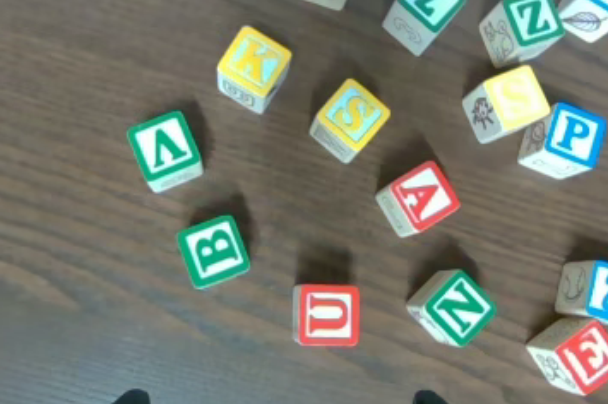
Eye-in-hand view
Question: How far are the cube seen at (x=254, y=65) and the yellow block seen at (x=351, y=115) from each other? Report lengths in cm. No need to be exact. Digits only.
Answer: 6

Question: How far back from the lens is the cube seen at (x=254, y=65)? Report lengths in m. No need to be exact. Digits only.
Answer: 0.29

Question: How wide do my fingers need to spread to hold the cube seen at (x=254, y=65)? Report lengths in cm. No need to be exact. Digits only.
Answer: 3

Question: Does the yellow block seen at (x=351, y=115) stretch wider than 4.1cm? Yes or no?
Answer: No

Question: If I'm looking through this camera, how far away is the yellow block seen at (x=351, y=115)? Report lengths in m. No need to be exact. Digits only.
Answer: 0.29

